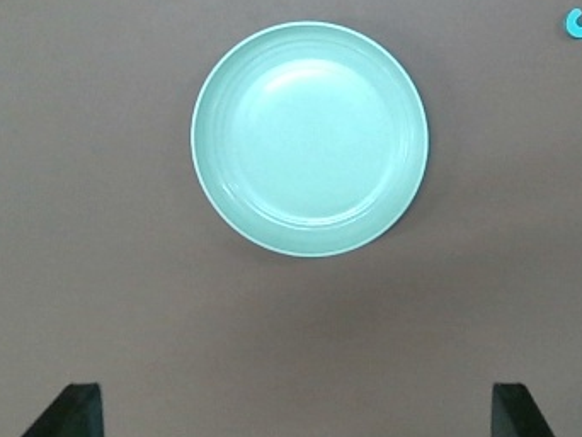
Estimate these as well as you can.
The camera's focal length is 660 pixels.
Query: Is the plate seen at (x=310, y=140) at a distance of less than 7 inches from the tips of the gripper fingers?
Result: Nope.
